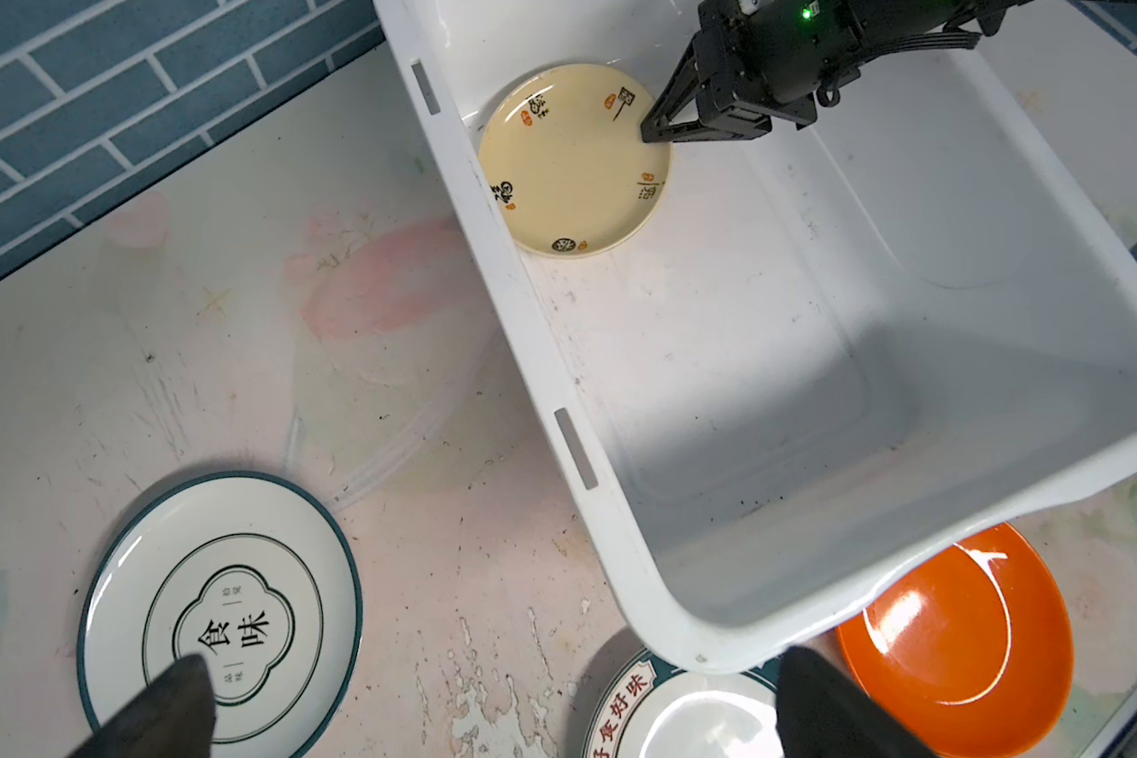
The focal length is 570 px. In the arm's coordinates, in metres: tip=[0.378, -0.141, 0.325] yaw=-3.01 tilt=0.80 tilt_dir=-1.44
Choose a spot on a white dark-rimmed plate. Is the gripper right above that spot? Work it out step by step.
White dark-rimmed plate: pixel (225, 579)
Where the gripper would land: (480, 589)
Offset right in the image ≈ -0.171 m
Offset up in the image ≈ 0.008 m
Image right, in the arm's axes = (cos(yaw), sin(yaw)) = (cos(-3.01), sin(-3.01)) = (-0.991, -0.131)
Image up, in the arm's axes = (-sin(yaw), cos(yaw)) = (0.131, -0.991)
Move = offset right × image right + offset up × image up = -0.171 × (-0.991, -0.131) + 0.008 × (0.131, -0.991) = (0.171, 0.014) m
Target = tip + move = (0.378, -0.141) + (0.171, 0.014) = (0.549, -0.127) m
Distance to move = √(0.171² + 0.014²) = 0.172 m
Lined up (within 0.02 m)? 0.172 ≥ 0.02, so no
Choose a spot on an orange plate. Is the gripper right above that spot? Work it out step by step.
Orange plate: pixel (960, 643)
Where the gripper would land: (480, 589)
Offset right in the image ≈ 0.322 m
Offset up in the image ≈ -0.032 m
Image right, in the arm's axes = (cos(yaw), sin(yaw)) = (cos(-3.01), sin(-3.01)) = (-0.991, -0.131)
Image up, in the arm's axes = (-sin(yaw), cos(yaw)) = (0.131, -0.991)
Move = offset right × image right + offset up × image up = 0.322 × (-0.991, -0.131) + (-0.032) × (0.131, -0.991) = (-0.323, -0.010) m
Target = tip + move = (0.378, -0.141) + (-0.323, -0.010) = (0.055, -0.151) m
Distance to move = √((-0.323)² + (-0.010)²) = 0.323 m
Lined up (within 0.02 m)? 0.323 ≥ 0.02, so no
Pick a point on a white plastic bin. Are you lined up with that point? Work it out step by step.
White plastic bin: pixel (875, 351)
Where the gripper would land: (480, 589)
Offset right in the image ≈ 0.297 m
Offset up in the image ≈ 0.154 m
Image right, in the arm's axes = (cos(yaw), sin(yaw)) = (cos(-3.01), sin(-3.01)) = (-0.991, -0.131)
Image up, in the arm's axes = (-sin(yaw), cos(yaw)) = (0.131, -0.991)
Move = offset right × image right + offset up × image up = 0.297 × (-0.991, -0.131) + 0.154 × (0.131, -0.991) = (-0.274, -0.192) m
Target = tip + move = (0.378, -0.141) + (-0.274, -0.192) = (0.104, -0.333) m
Distance to move = √((-0.274)² + (-0.192)²) = 0.335 m
Lined up (within 0.02 m)? 0.335 ≥ 0.02, so no
